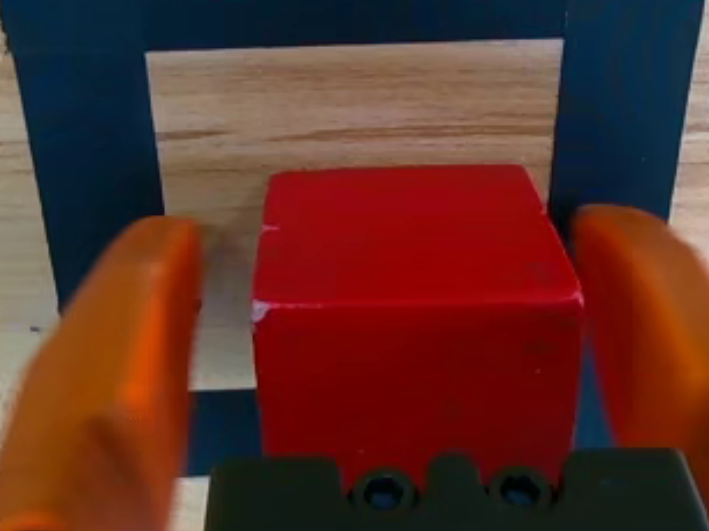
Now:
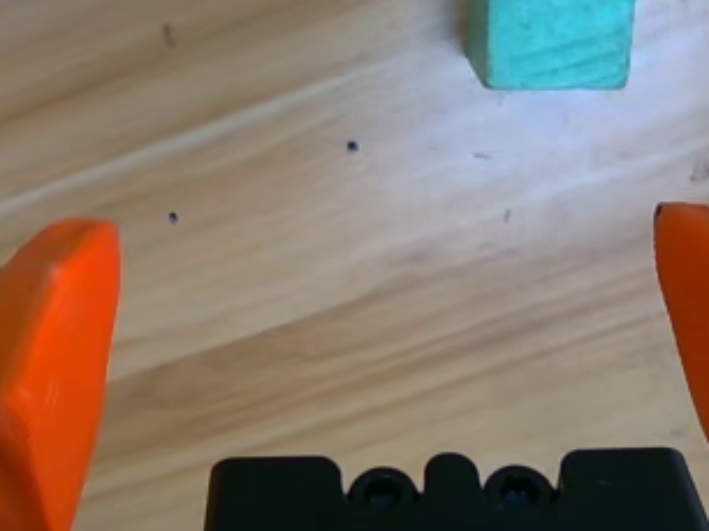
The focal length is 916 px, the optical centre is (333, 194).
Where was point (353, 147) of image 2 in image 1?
out of view
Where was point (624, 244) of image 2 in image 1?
out of view
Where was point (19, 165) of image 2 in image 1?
out of view
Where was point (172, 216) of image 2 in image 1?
out of view
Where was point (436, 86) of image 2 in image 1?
out of view
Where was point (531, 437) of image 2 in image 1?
out of view
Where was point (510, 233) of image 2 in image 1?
out of view
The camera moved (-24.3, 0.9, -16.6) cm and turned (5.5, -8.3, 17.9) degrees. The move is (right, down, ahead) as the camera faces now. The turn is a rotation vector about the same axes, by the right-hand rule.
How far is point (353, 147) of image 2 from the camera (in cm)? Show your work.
In image 1: out of view, so can't triangulate
Depth by eye ≈ 30.7 cm
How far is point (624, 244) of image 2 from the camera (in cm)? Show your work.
In image 1: out of view, so can't triangulate
Depth by eye ≈ 31.8 cm
